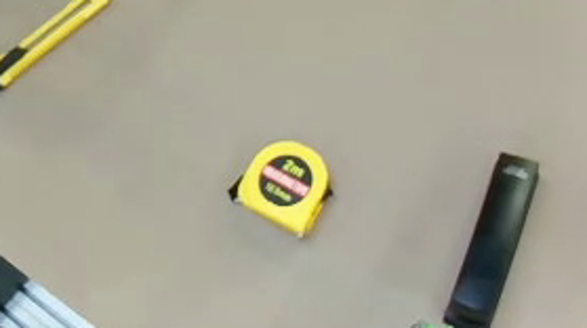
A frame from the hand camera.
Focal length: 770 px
**Question:** How much is the width of the tape measure near (287, 183)? Measure in inches.
**Answer:** 2.4

